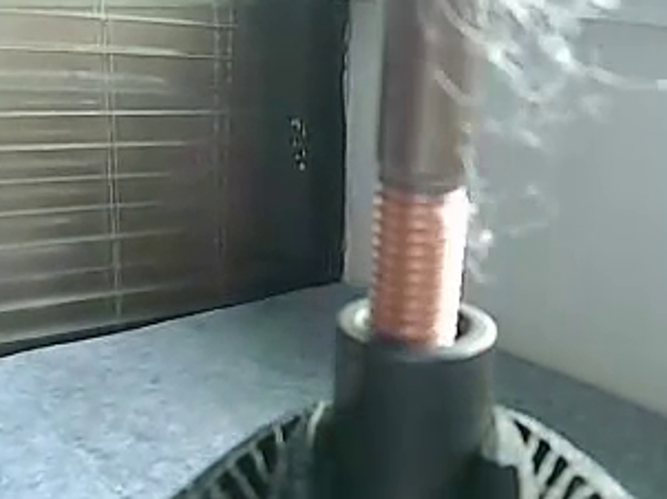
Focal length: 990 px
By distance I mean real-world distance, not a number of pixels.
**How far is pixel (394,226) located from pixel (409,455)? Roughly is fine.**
26 millimeters

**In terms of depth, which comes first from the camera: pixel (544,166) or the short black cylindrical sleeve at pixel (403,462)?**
The short black cylindrical sleeve at pixel (403,462)

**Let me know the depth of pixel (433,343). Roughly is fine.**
113 millimeters

